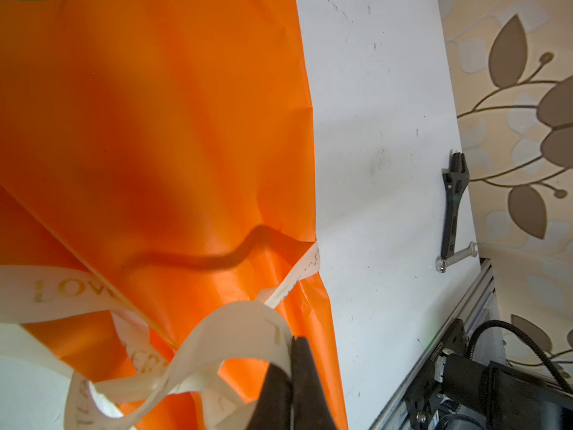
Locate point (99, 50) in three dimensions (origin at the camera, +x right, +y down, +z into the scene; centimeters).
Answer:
(-10.3, -8.5, 13.5)

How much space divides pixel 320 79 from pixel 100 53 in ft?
0.678

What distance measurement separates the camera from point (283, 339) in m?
0.088

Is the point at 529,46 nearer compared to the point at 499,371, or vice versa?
the point at 499,371

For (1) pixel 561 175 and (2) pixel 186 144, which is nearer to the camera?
(2) pixel 186 144

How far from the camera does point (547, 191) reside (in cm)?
45.3

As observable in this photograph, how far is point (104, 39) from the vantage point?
0.447 ft

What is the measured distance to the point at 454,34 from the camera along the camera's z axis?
49.4 cm

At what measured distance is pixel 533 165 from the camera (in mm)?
458

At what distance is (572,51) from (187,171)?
625 millimetres

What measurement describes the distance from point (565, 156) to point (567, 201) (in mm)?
80

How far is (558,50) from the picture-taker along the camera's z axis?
39.3cm

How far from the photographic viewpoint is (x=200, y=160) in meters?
0.164

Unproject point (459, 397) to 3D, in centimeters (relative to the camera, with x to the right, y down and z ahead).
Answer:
(25.9, 25.4, 34.9)

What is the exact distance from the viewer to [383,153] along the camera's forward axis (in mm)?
334

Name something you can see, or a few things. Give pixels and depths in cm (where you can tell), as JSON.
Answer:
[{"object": "black wrench", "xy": [452, 208], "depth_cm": 42.7}, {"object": "cream ribbon", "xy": [232, 324]}, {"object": "bolt", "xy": [456, 256], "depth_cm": 43.9}]

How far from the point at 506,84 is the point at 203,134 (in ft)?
1.958

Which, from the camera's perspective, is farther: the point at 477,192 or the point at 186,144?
the point at 477,192
